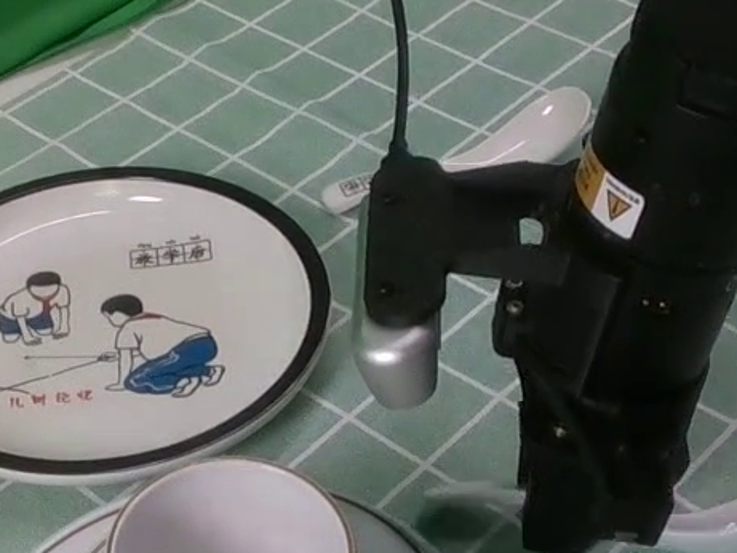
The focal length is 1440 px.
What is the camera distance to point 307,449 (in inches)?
22.16

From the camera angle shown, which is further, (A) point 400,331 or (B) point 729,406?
(B) point 729,406

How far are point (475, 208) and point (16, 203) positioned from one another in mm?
292

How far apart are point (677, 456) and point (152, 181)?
300 mm

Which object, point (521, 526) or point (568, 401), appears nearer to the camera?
point (568, 401)

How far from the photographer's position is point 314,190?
27.14 inches

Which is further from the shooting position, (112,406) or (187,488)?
(112,406)

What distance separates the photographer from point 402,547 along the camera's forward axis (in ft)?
1.62

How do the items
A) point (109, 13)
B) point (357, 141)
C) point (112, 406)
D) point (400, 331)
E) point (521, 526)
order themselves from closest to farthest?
point (400, 331) < point (521, 526) < point (112, 406) < point (357, 141) < point (109, 13)

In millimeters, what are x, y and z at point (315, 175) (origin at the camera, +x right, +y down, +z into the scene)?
(-25, -48, 698)

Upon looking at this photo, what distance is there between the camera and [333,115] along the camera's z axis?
2.412 ft

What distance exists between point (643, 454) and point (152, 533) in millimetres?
152

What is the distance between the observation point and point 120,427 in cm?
56.4

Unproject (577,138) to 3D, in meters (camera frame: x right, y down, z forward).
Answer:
(0.097, -0.064, 0.685)

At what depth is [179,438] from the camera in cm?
55.8

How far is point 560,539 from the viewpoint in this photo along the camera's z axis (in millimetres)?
489

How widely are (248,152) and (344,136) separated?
0.05 metres

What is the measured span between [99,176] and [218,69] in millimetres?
131

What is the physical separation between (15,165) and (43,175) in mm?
17

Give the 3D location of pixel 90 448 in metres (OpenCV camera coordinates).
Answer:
(-0.108, 0.067, 0.555)

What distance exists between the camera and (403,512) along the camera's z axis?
0.54 meters

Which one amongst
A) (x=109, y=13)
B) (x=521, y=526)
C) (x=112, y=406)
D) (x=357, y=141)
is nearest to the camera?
(x=521, y=526)

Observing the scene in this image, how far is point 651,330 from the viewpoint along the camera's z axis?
425 mm
